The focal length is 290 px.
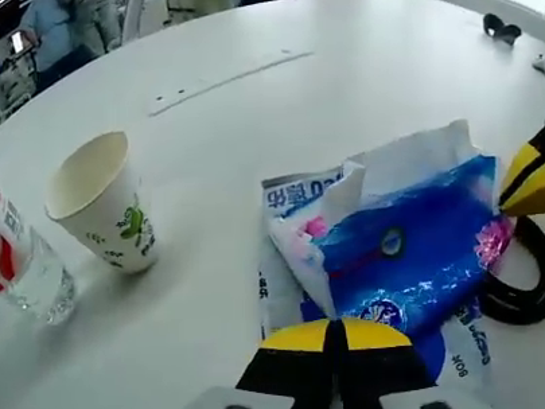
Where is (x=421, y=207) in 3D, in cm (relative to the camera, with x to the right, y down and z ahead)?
(8.3, 0.2, 14.3)

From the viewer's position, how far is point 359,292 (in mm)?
133

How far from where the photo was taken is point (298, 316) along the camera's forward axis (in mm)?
155

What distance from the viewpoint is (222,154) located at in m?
0.271

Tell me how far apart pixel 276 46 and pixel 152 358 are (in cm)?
51.4

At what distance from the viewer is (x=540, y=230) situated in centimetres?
16.3

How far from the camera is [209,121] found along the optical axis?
1.032ft

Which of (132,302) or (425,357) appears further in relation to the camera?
(132,302)

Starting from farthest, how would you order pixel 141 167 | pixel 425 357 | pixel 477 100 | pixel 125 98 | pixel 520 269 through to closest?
1. pixel 125 98
2. pixel 477 100
3. pixel 141 167
4. pixel 520 269
5. pixel 425 357

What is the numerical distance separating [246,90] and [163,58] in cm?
29.9

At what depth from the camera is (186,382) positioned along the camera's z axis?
14.1 centimetres

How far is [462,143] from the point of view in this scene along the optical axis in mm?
145

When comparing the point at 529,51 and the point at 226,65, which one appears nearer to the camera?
the point at 226,65

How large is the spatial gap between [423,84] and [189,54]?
0.440 meters

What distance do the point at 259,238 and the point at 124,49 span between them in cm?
79.0

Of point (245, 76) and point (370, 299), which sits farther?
point (245, 76)

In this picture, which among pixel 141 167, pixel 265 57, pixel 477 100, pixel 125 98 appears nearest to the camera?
pixel 141 167

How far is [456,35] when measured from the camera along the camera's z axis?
0.567 metres

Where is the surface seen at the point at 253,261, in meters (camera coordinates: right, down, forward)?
(-0.013, 0.039, 0.192)

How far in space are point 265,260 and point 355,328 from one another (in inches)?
3.97

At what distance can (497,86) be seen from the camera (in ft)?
1.158

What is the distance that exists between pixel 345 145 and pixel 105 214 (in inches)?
8.36

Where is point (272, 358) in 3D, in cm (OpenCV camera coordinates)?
(-0.2, 4.8, 8.1)
